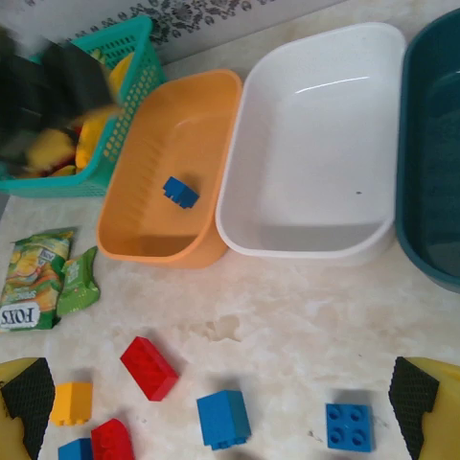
- To keep clear of the orange-yellow brick near (72,407), which way should the gripper head, left or right, from the camera's view?
- Right
- Would pushing the blue lego near (223,417) away from the orange-yellow brick near (72,407) send it rightward in this image?
- Yes
